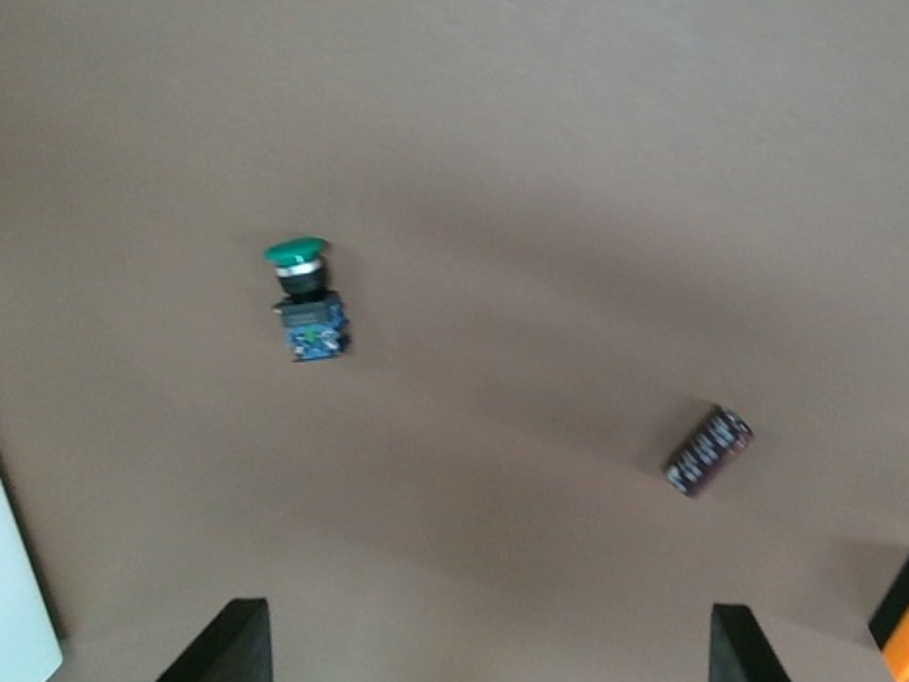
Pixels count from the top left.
The small dark component — how far ahead of the fingertips along the approach axis? Measure in centimetres. Reply in plain English.
Answer: The forward distance from the fingertips along the gripper's pointing direction to the small dark component is 34.1 cm.
For the gripper to line up with the green-capped button, what vertical move in the tool frame is needed? Measure in centimetres. Reply in plain English.
Answer: Looking through the wrist camera, the vertical separation between the gripper's forward line and the green-capped button is 5.4 cm up.
Would the green-capped button remain out ahead of the end effector after it moves 10 cm forward? Yes or no?
Answer: Yes.
How far apart sideways are the gripper tips and the green-capped button, and in what direction? Measure in centimetres. Reply in plain English.
Answer: Relative to the jaws, the side-to-side position of the green-capped button is 14.7 cm left.
From the jaws, how far left or right is the small dark component? Measure in centimetres. Reply in plain English.
Answer: To line the gripper up with the small dark component, it needs to move 12.3 cm right.
